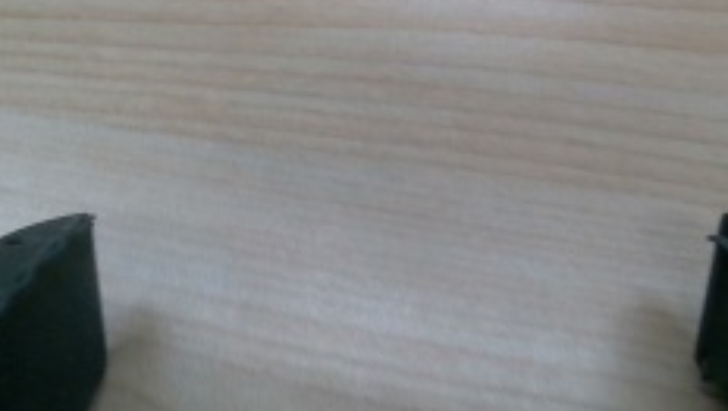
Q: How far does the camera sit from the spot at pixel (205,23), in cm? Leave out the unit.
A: 12.8
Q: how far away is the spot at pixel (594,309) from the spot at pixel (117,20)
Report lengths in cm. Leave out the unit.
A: 9.9
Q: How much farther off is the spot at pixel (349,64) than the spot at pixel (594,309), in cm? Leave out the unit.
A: 2.1
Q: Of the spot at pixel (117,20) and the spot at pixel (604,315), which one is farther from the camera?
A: spot at pixel (117,20)
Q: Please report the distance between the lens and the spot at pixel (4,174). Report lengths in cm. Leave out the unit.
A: 11.2
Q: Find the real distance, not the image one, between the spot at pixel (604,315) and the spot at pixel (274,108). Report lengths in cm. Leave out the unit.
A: 6.3
